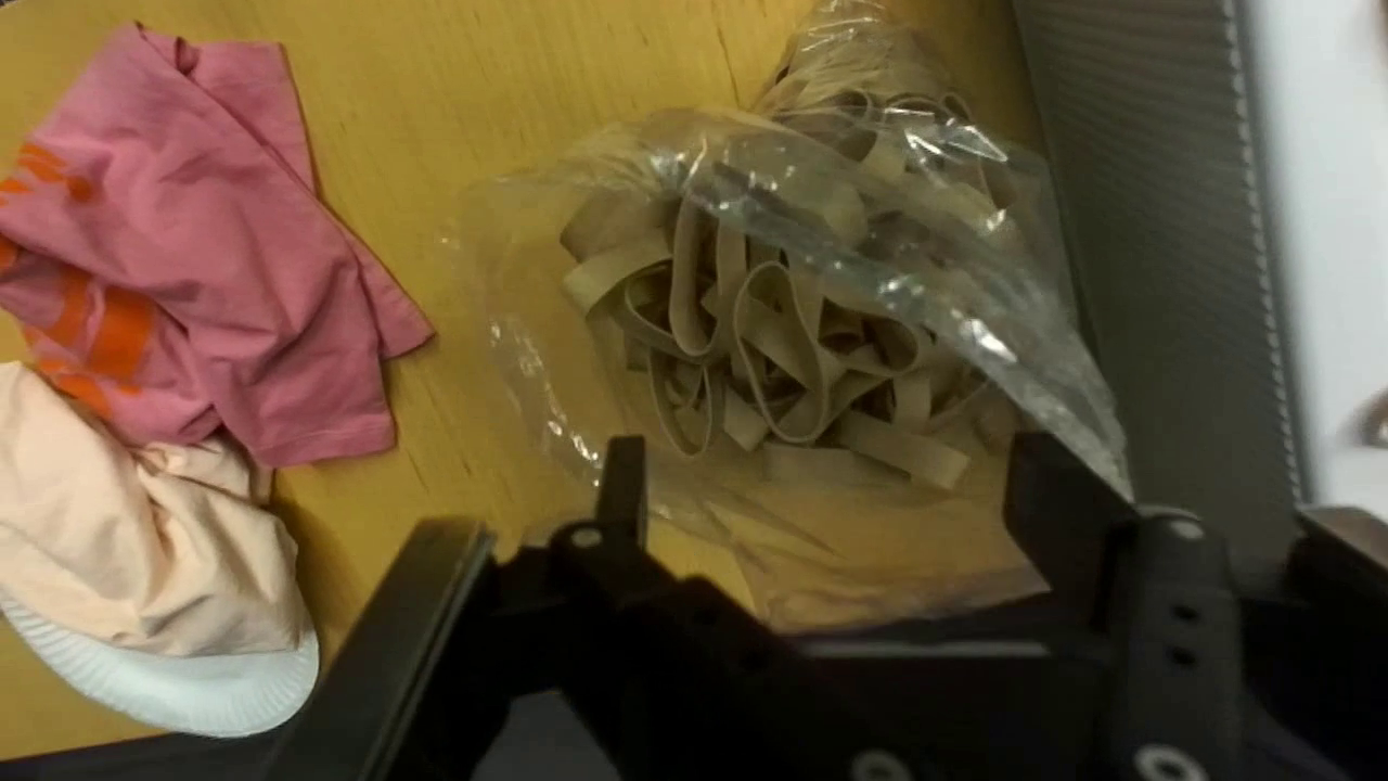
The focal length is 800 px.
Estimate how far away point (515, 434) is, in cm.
44.5
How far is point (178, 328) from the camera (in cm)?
38.2
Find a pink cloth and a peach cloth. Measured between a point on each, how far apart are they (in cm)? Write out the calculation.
Pink cloth: pixel (219, 316), depth ~ 36.9 cm
Peach cloth: pixel (146, 560), depth ~ 41.8 cm
Difference across the image ~ 14.1 cm
Depth difference = 41.8 - 36.9 = 4.9 cm
Straight-line distance = sqrt(difference across the image**2 + depth difference**2) = sqrt(14.1**2 + 4.9**2) = 14.9 cm
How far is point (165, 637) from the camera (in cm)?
43.8
